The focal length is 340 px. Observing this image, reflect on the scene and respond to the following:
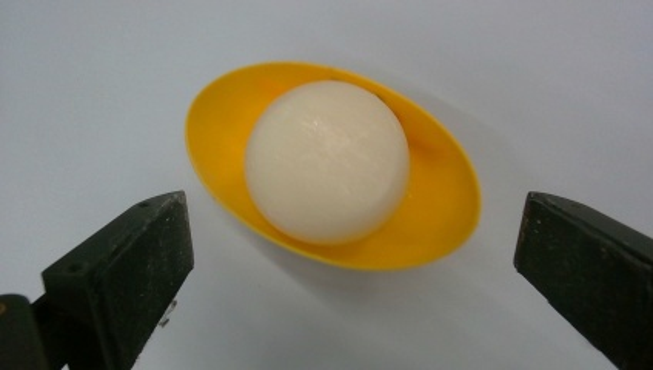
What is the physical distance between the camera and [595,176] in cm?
16.0

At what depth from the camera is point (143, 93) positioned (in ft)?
0.761

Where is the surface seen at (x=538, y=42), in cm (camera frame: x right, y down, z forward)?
(11.7, -7.8, 18.3)

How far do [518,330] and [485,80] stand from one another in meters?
0.127

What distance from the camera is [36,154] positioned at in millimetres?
239

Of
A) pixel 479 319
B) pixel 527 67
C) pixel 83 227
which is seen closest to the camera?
pixel 479 319

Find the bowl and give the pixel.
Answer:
(450, 198)

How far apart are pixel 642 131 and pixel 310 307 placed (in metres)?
0.184

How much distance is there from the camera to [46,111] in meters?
0.248

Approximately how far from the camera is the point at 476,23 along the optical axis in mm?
193

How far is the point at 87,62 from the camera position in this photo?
25.2cm

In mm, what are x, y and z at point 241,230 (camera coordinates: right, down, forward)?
(-48, 26, 190)

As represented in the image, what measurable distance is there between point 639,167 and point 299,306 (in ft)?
0.583

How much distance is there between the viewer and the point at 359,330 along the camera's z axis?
0.163 m

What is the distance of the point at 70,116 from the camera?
0.241 m

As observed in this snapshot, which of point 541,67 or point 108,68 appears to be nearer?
point 541,67

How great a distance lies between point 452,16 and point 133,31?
226 millimetres

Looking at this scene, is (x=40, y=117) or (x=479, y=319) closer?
(x=479, y=319)
